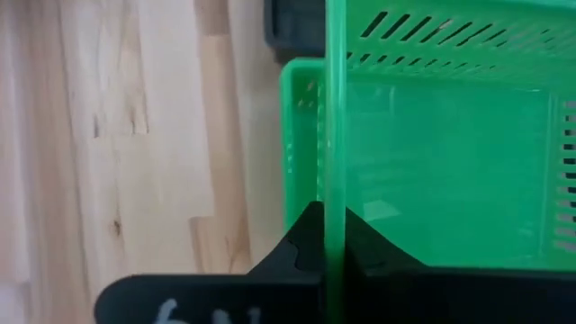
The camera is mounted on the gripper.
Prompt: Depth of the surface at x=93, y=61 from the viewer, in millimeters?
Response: 227mm from the camera.

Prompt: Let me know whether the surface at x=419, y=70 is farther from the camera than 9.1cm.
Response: yes

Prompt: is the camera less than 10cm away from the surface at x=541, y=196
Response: no

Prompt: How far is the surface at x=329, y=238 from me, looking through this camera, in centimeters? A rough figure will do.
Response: That's 7cm.

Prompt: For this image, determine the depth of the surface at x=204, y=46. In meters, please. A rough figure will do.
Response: It's roughly 0.25m from the lens.

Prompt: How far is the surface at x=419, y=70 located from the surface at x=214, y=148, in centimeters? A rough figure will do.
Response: 16cm

